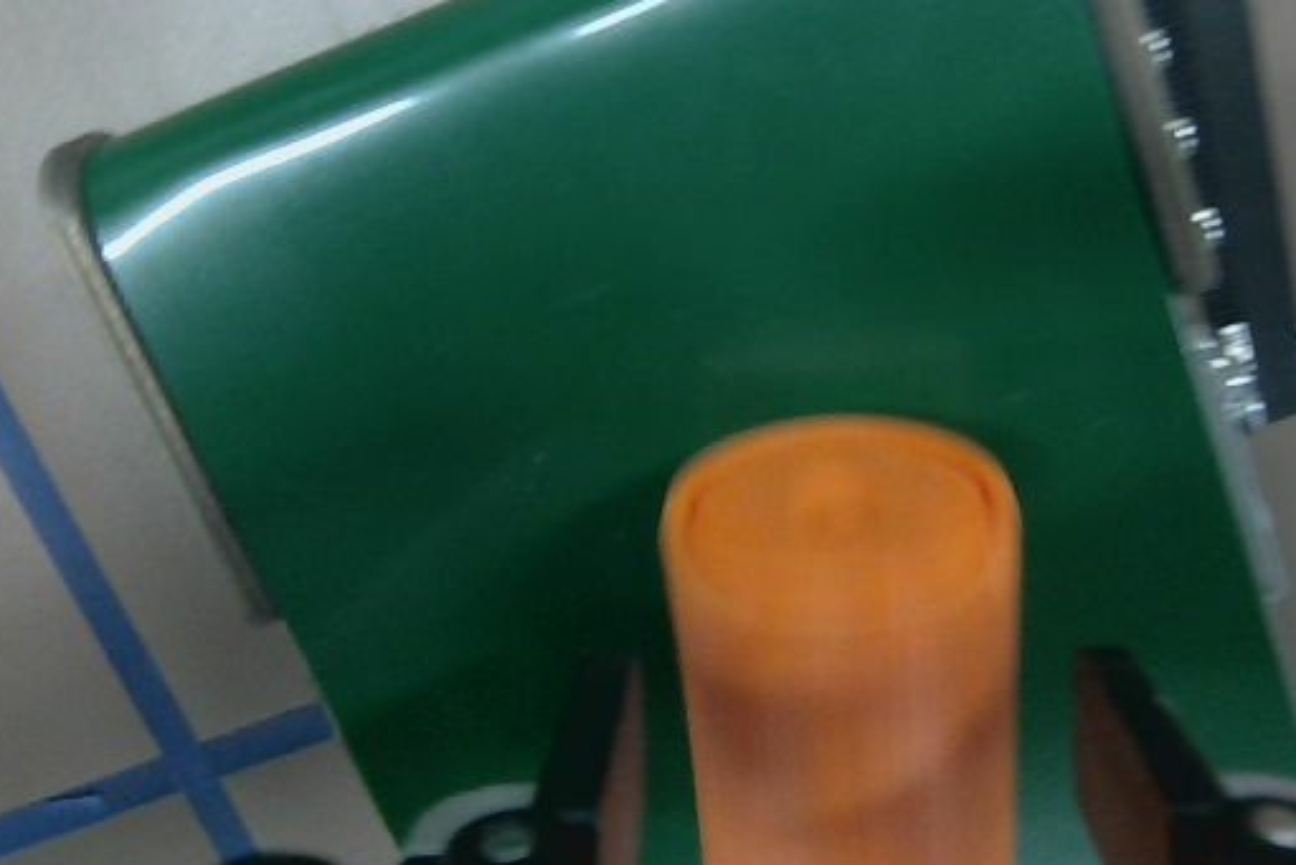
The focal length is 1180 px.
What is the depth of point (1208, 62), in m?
0.177
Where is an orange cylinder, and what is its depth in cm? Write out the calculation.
Location: (840, 549)
Edge pixels: (680, 654), (1015, 654)
Size in pixels = 1015 - 680 = 335 px
Physical size ≈ 4.4 cm
Depth = focal length × physical size / size in pixels = 1180 × 4.4 / 335 = 15.5 cm
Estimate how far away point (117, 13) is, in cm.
24.3
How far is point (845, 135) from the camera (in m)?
0.171
